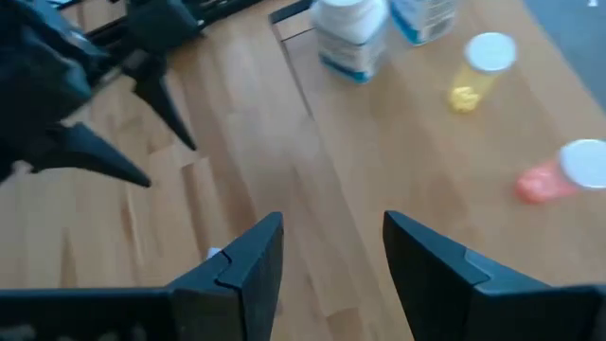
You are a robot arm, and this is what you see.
**If air were blown at the yellow bottle at column 490, row 46 from the outside inward toward the photo's middle, which way would the yellow bottle at column 490, row 46 be pushed, left or right?**
Left

**Tapping the yellow bottle at column 490, row 46 on its left edge sends it which way, away from the centre or toward the centre of the image?**
Away from the centre

